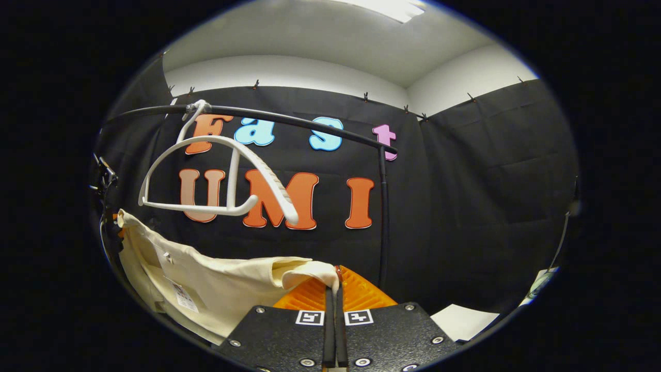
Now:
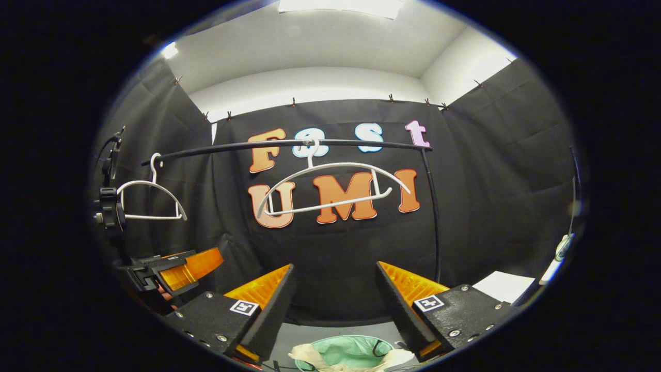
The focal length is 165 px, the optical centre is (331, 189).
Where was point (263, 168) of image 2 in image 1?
[199, 150]
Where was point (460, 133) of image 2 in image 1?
[437, 147]
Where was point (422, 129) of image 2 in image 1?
[392, 136]
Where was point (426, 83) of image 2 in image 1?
[412, 94]
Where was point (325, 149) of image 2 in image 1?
[270, 138]
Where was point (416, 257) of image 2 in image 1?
hidden
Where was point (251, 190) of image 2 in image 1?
[182, 173]
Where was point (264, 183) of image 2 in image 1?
[195, 168]
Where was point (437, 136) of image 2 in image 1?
[407, 147]
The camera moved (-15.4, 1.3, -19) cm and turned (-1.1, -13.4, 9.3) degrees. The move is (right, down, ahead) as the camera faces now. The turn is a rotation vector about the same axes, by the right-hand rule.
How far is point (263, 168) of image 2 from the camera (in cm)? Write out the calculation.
In image 1: (199, 150)
Lens distortion: too large to triangulate
Estimated depth ≈ 103.4 cm
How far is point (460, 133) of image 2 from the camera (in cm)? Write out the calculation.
In image 1: (437, 147)
Lens distortion: too large to triangulate
Estimated depth ≈ 109.3 cm
